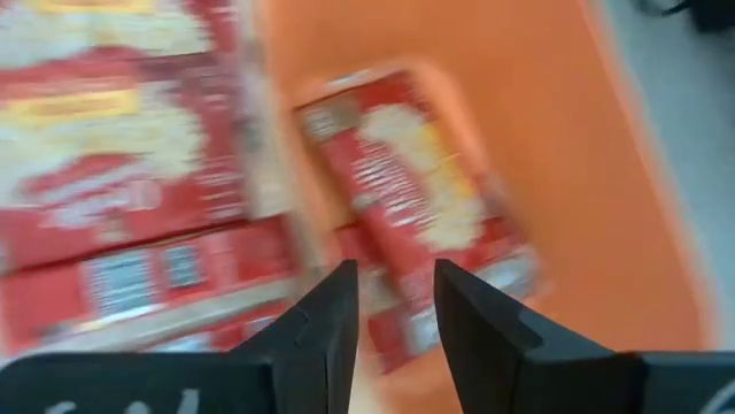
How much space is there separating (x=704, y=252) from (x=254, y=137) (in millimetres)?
1966

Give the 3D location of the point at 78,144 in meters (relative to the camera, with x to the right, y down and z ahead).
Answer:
(-0.177, -0.040, 0.227)

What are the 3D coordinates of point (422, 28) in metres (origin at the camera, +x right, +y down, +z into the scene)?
(0.040, -0.127, 0.260)

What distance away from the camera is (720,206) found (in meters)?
1.584

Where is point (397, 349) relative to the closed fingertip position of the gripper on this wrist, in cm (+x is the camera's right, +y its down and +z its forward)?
(1.3, 8.2, 15.6)

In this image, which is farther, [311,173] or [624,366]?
[311,173]

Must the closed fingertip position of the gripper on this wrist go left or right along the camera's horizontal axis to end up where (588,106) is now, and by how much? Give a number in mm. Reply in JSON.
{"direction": "right", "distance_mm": 131}

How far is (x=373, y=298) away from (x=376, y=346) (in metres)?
0.034

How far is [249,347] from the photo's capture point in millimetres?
59

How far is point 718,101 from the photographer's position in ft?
5.480

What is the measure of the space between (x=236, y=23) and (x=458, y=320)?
27.3cm

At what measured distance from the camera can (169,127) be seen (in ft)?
0.805

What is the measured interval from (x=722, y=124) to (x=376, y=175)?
2160 mm

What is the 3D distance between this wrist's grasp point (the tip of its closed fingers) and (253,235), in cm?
16.1

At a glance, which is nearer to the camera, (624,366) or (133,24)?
(624,366)

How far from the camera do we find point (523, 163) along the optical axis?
0.929 ft

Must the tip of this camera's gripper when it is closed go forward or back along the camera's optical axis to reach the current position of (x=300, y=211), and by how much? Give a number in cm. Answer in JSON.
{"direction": "forward", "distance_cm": 15.0}

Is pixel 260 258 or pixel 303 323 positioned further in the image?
pixel 260 258

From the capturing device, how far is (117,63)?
0.242m

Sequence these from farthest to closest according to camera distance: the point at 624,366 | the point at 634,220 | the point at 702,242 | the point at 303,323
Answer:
the point at 702,242 → the point at 634,220 → the point at 303,323 → the point at 624,366

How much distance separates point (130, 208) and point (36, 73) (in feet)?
0.329

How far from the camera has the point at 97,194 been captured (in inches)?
8.74

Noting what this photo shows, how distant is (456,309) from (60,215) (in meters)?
0.240

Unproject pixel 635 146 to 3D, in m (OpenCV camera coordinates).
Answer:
(0.163, -0.037, 0.221)

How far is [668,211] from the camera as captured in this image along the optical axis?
8.64 inches

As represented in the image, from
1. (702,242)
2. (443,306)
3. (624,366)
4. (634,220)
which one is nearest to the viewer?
(624,366)

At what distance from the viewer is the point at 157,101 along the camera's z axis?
246 millimetres
